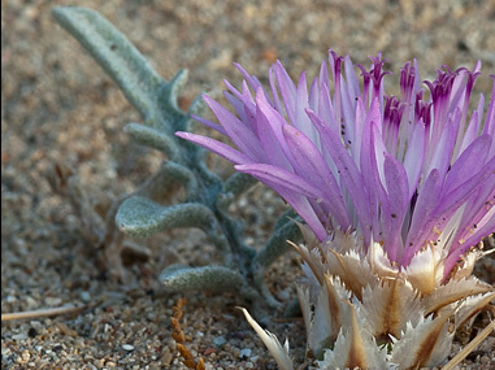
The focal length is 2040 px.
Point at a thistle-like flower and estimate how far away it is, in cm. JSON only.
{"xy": [391, 192], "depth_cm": 23.6}
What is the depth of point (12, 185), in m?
0.307
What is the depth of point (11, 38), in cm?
32.8
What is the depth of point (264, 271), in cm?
26.7
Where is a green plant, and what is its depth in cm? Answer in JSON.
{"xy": [179, 173], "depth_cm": 26.8}
